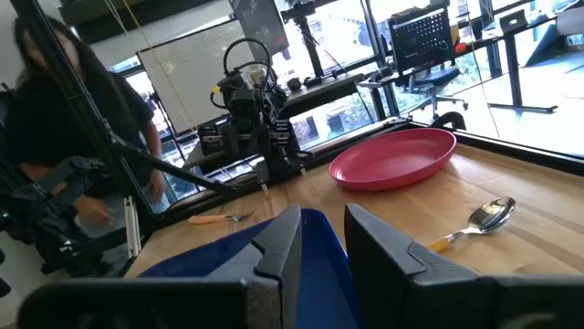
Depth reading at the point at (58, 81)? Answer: About 0.63 metres.
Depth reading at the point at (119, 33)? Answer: About 2.96 metres.
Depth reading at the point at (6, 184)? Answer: About 0.86 metres.
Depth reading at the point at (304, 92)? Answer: About 1.21 metres.
